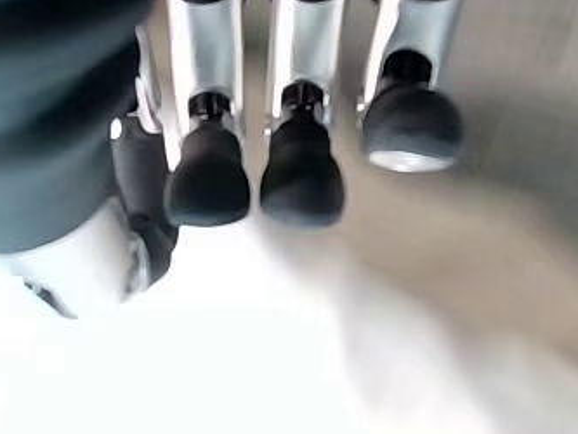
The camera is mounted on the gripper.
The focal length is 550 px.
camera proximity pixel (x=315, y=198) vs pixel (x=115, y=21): Pixel (x=115, y=21)
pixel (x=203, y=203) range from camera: 120 millimetres
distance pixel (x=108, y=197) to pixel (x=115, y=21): 40 millimetres
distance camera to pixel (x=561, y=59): 643 millimetres
